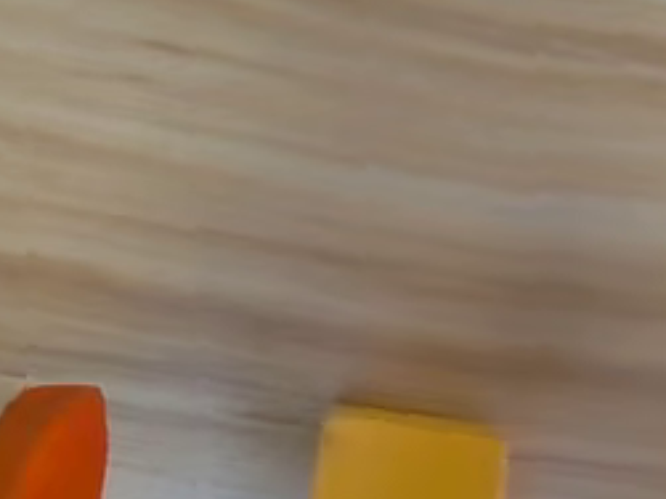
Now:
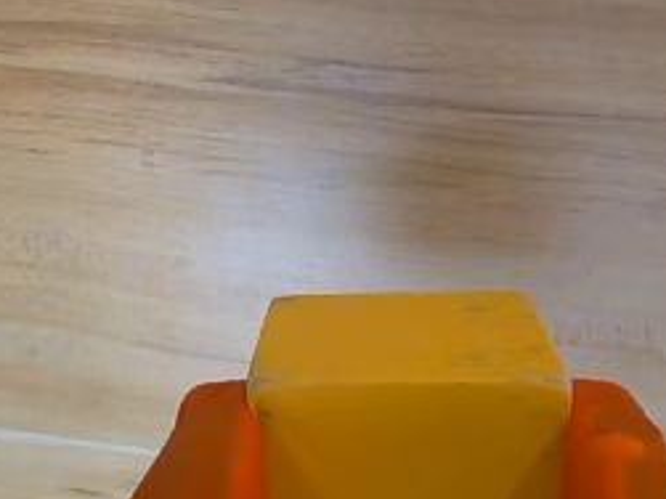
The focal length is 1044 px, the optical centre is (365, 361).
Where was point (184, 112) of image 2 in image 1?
[208, 442]
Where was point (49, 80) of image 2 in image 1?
hidden
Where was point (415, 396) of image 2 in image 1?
out of view
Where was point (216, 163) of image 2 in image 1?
[234, 490]
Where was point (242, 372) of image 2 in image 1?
out of view
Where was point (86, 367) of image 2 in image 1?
out of view
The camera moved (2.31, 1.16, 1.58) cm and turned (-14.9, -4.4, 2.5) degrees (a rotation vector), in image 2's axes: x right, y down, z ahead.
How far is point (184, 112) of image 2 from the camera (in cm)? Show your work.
Match in image 1: (208, 442)
Lens distortion: small
With the camera's turn undone = (208, 442) rotated by (14.9, 4.4, -2.5) degrees = (286, 174)
Shift in x = 286 - 184 = 102 px
Pixels from centre = 286 - 365 = -79 px
Depth = (focal length * move right - pixels from centre * move ahead) / shift = (1044 * 2.31 - (-79) * 1.58) / 102 = (2411.64 - (-124.82)) / 102 = 2536.46 / 102 = 24.9 cm
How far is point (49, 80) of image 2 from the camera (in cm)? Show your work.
Match in image 1: hidden, so can't triangulate
Depth ~ 24.6 cm
